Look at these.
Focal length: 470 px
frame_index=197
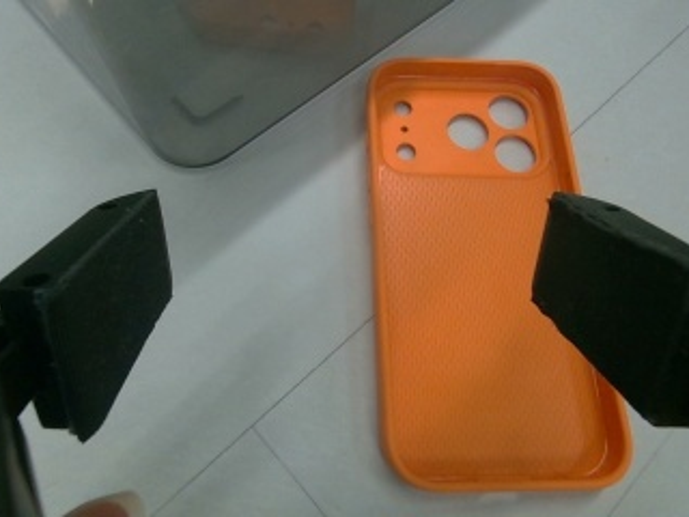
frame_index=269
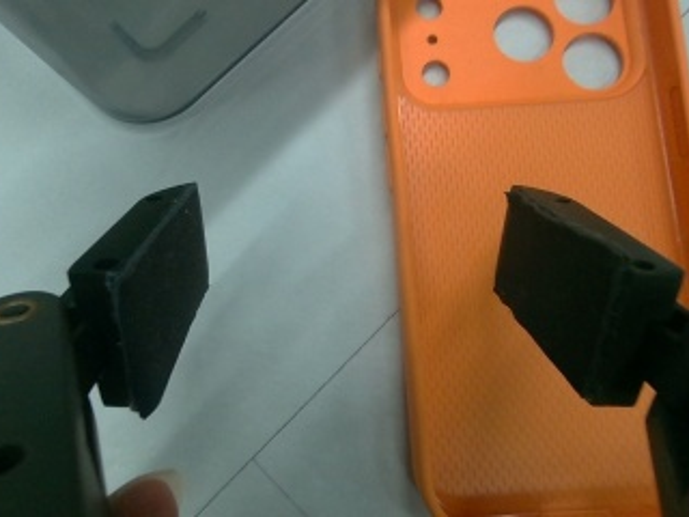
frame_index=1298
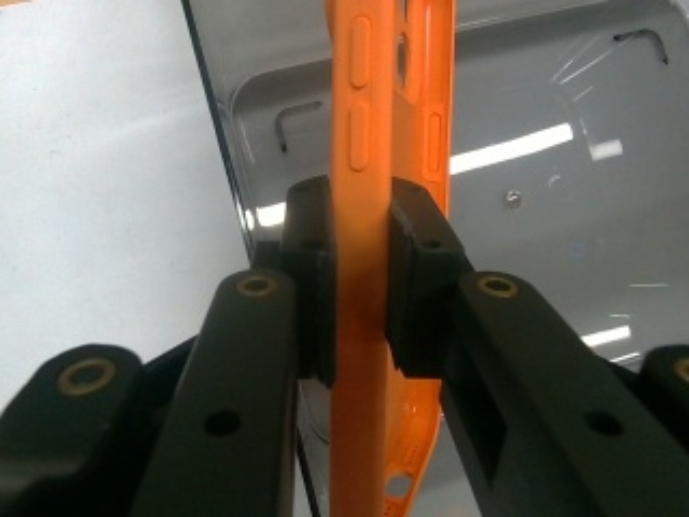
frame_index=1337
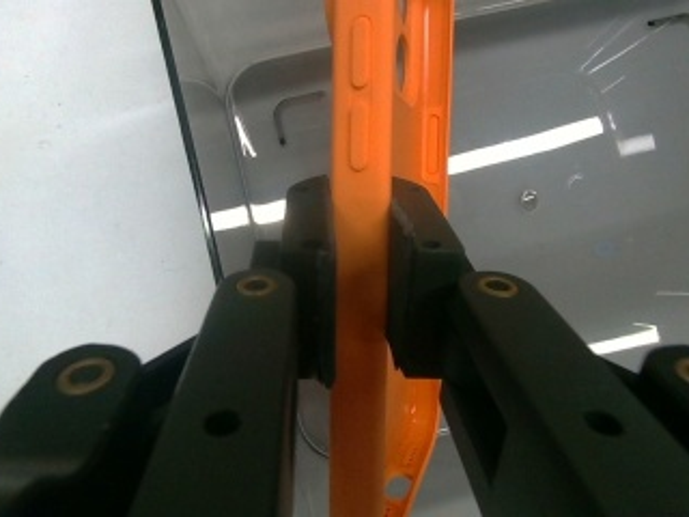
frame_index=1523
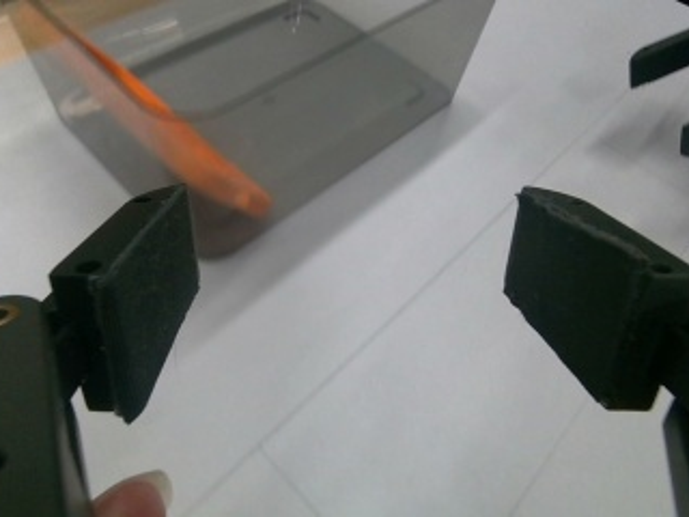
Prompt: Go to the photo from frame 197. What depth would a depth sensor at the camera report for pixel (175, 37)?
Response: 11.7 cm.

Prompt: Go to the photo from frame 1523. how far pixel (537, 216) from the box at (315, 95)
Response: 12.7 cm.

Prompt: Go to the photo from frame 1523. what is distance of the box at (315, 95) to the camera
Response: 19.8 cm.

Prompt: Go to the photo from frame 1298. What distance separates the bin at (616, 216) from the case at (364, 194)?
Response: 17.0 cm.

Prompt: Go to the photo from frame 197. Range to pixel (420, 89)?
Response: 19.4 cm.

